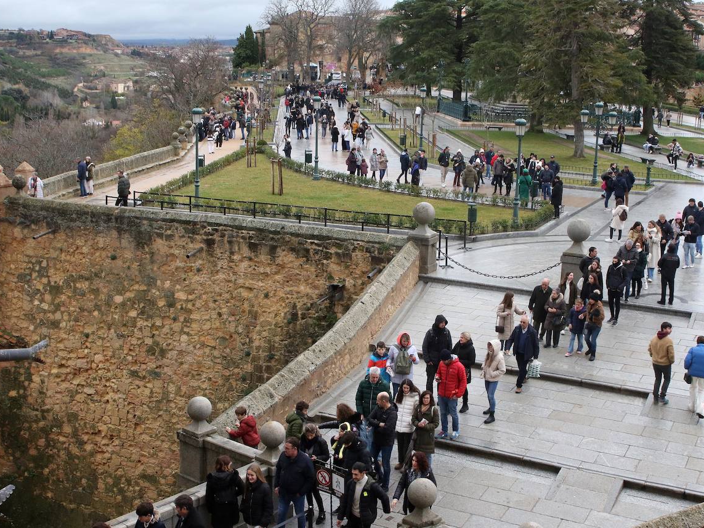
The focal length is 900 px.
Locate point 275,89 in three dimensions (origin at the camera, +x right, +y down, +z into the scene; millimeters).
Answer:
(-6496, -14722, 76572)

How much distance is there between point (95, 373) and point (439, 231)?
7.96 meters

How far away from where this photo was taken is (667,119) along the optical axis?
56.9 m

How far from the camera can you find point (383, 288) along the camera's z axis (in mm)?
15077

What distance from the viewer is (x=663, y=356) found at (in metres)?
11.9

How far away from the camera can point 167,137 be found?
49.5 metres

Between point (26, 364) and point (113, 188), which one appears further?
point (113, 188)

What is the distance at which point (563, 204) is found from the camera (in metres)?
27.4

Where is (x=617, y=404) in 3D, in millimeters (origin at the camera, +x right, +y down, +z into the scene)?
(3655, 1934, 12361)

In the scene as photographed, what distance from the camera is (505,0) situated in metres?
46.6

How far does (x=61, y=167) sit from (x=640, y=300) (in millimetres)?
49626

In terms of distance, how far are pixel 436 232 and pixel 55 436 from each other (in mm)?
9315

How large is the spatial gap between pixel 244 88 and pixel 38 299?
5732 centimetres

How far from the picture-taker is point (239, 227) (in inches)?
704

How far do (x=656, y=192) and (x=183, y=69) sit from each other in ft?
141

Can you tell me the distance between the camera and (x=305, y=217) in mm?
23243

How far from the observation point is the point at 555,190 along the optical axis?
24.8 metres

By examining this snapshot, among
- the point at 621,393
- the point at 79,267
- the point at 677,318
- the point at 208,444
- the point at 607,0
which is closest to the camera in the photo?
the point at 208,444

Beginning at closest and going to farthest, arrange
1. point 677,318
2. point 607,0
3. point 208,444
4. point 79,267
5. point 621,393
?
point 208,444 < point 621,393 < point 677,318 < point 79,267 < point 607,0

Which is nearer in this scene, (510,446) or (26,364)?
(510,446)

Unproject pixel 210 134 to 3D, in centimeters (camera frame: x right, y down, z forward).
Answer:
(-666, -614, 4291)

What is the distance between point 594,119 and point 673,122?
15438 millimetres
